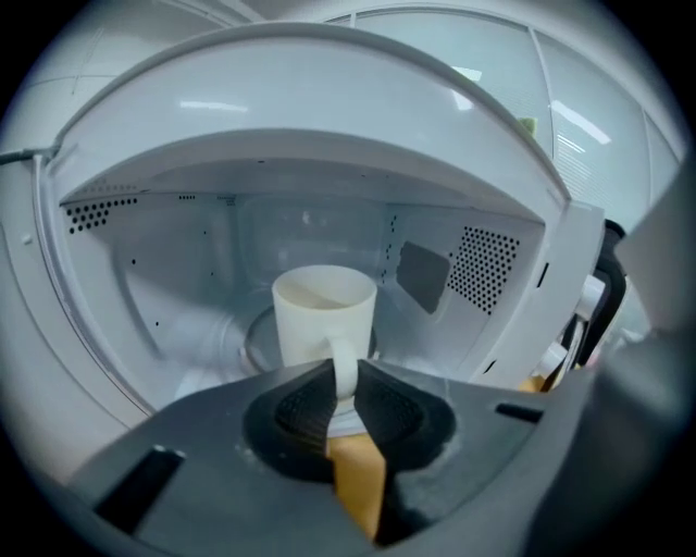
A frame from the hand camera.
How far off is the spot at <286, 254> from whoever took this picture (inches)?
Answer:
11.8 in
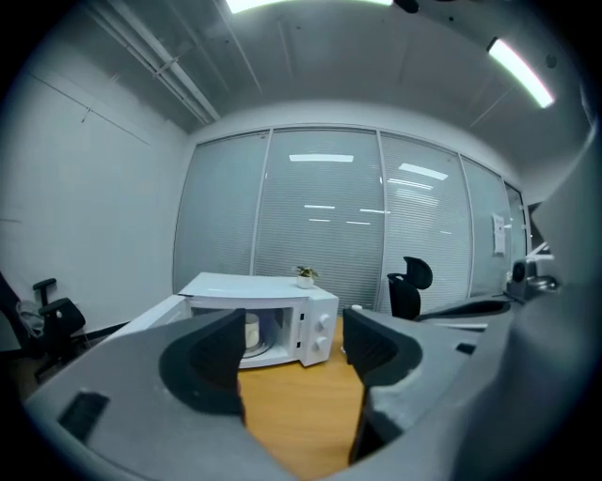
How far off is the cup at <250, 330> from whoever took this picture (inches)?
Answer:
14.9 in
